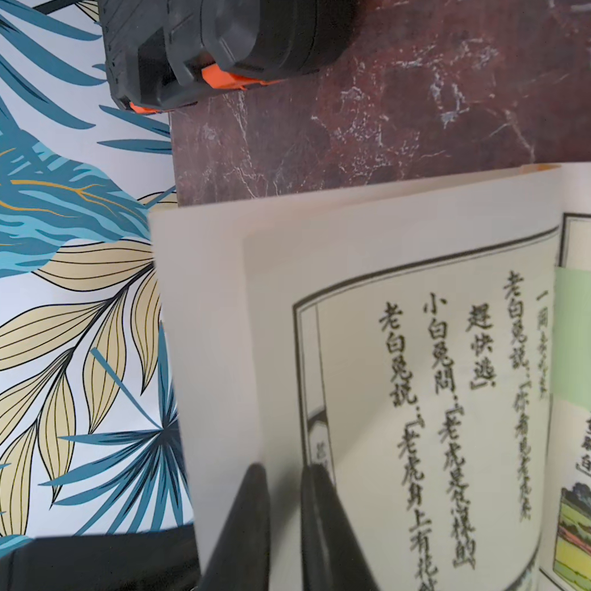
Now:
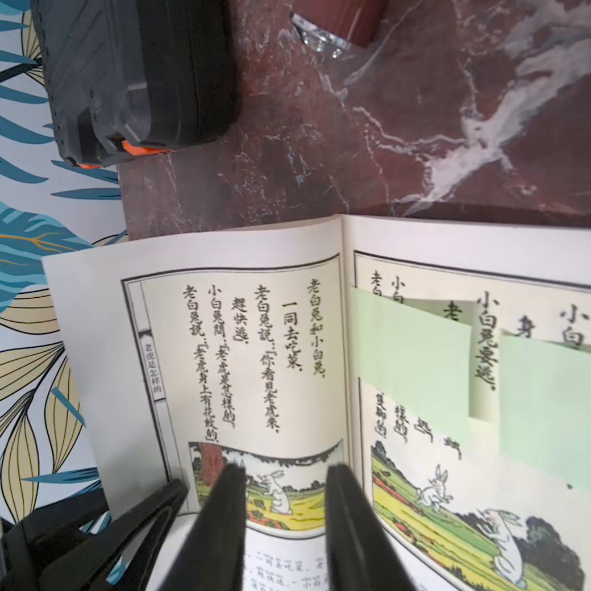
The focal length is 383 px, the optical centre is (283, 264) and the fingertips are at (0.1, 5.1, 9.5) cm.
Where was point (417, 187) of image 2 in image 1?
out of view
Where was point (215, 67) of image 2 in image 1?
out of view
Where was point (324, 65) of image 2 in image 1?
out of view
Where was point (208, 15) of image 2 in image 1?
out of view
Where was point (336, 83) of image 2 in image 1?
out of view
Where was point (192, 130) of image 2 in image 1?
[304, 51]
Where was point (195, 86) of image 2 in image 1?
out of view
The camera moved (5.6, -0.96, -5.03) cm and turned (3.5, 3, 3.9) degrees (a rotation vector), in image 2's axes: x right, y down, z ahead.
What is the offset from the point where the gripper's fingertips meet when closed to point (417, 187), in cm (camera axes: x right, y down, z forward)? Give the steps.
Same point in image 1: out of view, so can't triangulate
Depth by eye ≈ 17.9 cm
Right of the camera ≈ 6.3 cm
Down from the camera ≈ -3.3 cm
From the fingertips = (right, down, depth) − fingertips = (6.3, -3.3, 17.9) − (0.1, 5.1, 9.5) = (6.2, -8.4, 8.4) cm
Between the fingers? no
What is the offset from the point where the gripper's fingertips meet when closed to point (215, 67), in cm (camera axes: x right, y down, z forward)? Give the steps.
Same point in image 1: out of view, so can't triangulate
Depth by eye ≈ 26.3 cm
Right of the camera ≈ -4.6 cm
Down from the camera ≈ -12.6 cm
From the fingertips = (right, down, depth) − fingertips = (-4.6, -12.6, 26.3) − (0.1, 5.1, 9.5) = (-4.7, -17.7, 16.8) cm
Between the fingers? no
